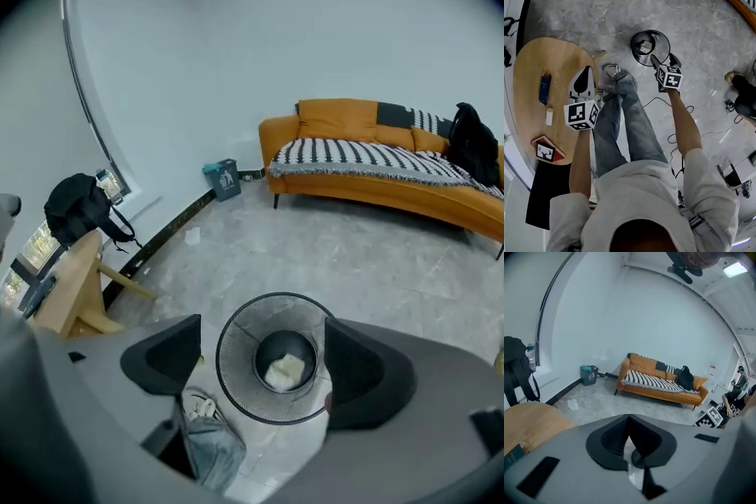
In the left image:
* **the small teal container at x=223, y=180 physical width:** 23.6cm
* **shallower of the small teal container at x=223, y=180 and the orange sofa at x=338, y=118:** The orange sofa
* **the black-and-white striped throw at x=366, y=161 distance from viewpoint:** 49.6cm
